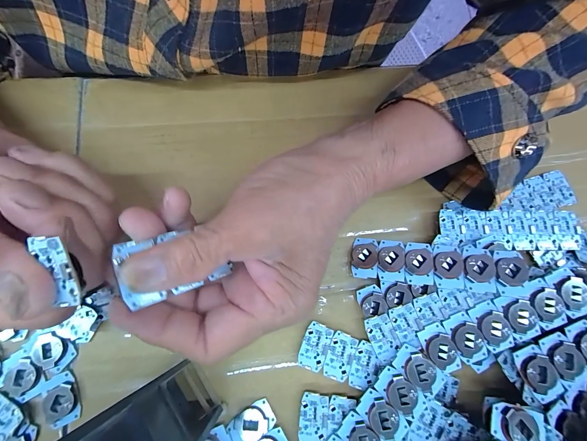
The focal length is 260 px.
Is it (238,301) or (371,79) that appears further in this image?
(371,79)

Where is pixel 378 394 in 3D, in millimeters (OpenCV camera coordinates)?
(54, 110, 162)

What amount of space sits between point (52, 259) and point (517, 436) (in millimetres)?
234

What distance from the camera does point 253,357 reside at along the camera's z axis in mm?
175

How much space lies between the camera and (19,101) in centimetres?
20.0

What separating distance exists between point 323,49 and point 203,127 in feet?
0.35

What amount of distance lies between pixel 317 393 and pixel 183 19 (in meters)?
0.26

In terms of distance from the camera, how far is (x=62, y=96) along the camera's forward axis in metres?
0.20

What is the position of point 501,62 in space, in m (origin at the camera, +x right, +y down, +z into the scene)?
(0.120, -0.091, 0.146)

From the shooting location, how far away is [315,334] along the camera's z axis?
17.5 centimetres

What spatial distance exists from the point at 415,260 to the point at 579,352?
0.10 meters

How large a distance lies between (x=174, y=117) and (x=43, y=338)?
0.17 metres

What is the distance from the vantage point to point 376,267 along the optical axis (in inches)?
7.17

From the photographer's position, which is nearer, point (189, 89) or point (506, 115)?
point (506, 115)

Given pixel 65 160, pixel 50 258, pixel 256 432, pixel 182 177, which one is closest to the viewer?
pixel 50 258

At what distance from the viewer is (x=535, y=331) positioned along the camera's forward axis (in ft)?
0.53

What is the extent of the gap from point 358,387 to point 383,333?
3.9 centimetres

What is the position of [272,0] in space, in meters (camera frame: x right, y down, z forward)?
(-0.011, -0.118, 0.136)

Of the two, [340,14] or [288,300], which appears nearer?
[288,300]

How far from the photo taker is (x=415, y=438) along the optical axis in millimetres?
157

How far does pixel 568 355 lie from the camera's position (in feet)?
0.50

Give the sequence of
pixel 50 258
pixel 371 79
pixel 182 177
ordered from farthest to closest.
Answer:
pixel 371 79 > pixel 182 177 > pixel 50 258

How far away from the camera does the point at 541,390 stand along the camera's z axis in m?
0.15
